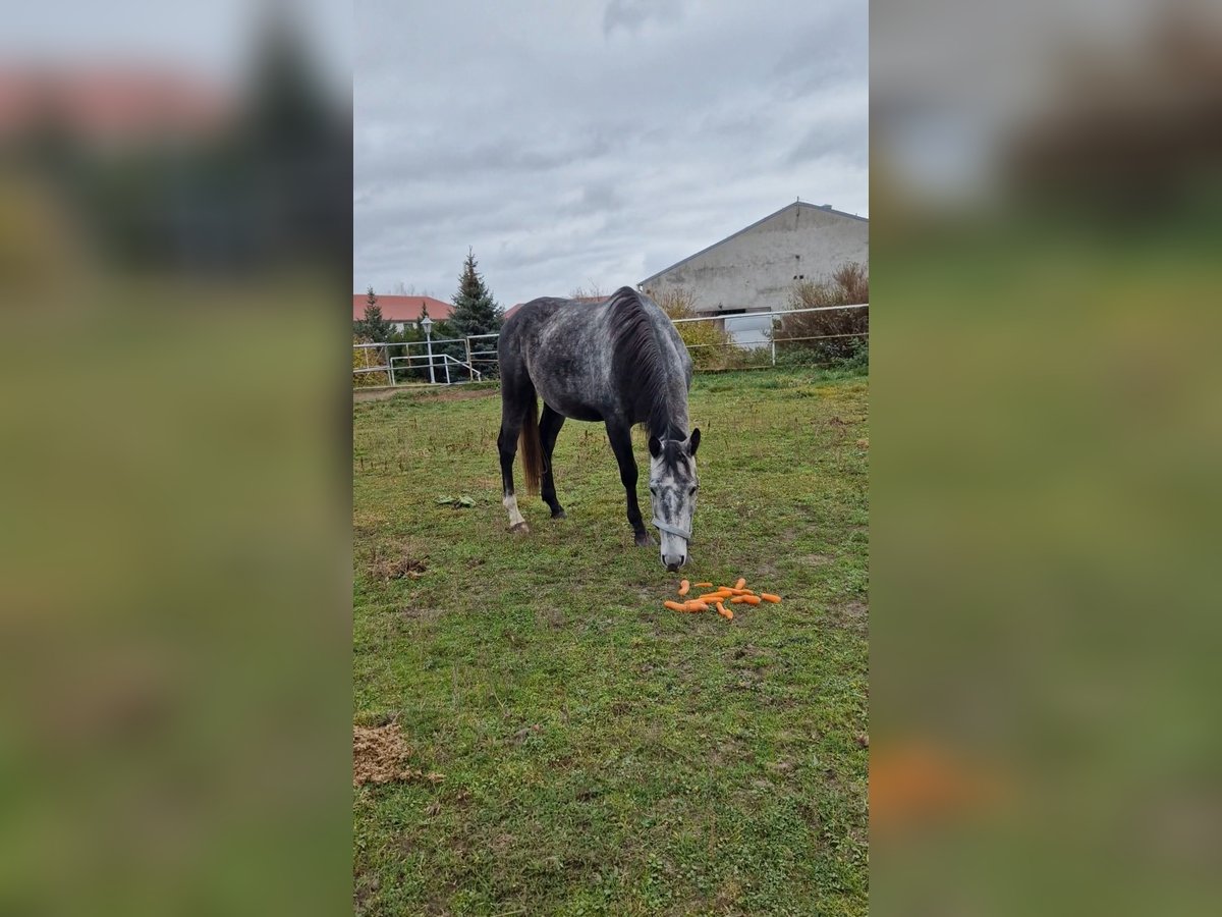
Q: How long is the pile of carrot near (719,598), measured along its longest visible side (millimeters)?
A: 607 millimeters
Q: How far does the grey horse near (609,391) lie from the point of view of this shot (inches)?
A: 188.7 inches
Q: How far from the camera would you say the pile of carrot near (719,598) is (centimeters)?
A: 398.6 centimeters
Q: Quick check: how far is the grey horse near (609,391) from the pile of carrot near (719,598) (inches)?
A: 59.7 inches
